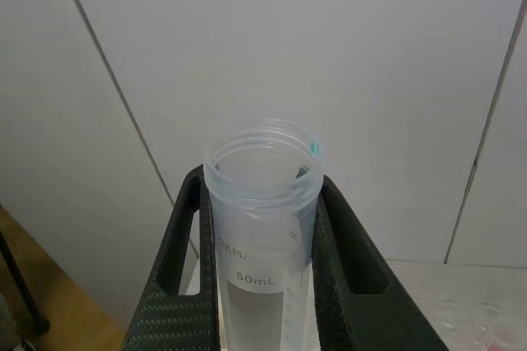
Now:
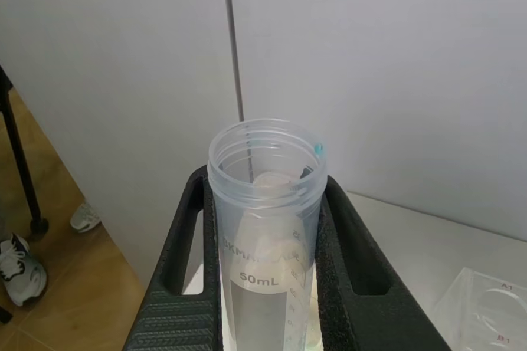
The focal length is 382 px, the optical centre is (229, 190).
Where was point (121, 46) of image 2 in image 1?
[107, 201]
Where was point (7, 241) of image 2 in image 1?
[18, 346]
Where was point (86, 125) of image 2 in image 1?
[86, 245]
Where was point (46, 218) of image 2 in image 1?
[47, 319]
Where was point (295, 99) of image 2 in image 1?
hidden
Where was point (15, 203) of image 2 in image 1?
[16, 311]
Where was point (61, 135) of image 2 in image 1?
[66, 254]
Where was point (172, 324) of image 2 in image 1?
on the gripper
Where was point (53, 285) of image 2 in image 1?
out of view
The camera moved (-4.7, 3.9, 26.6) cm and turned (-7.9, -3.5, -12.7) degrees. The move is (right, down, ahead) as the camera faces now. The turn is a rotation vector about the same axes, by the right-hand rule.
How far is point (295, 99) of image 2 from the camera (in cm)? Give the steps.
Same point in image 1: hidden, so can't triangulate
Estimated depth ≈ 33.8 cm
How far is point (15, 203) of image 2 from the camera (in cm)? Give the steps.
Same point in image 1: (16, 311)
Lens distortion: small
With the camera's turn undone = (16, 311) rotated by (7.9, 3.5, 12.7) degrees = (36, 209)
Shift in x = 36 - 15 = 21 px
Pixels from centre = 36 - 229 = -193 px
Depth = (focal length * move right - pixels from centre * move ahead) / shift = (382 * (-4.7) - (-193) * 26.6) / 21 = (-1795.4 - (-5133.8)) / 21 = 3338.4 / 21 = 159.0 cm
